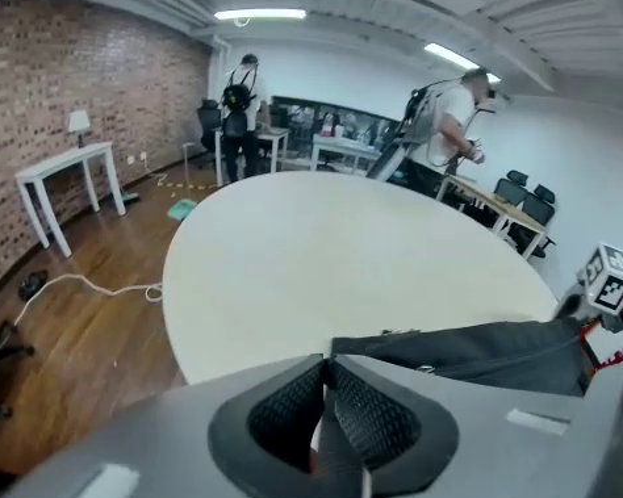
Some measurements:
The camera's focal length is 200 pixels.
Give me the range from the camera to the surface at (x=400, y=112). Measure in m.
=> ~3.371 meters.
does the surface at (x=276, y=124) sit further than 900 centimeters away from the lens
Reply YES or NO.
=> NO.
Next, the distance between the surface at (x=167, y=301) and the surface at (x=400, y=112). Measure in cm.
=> ~469.3 centimeters.
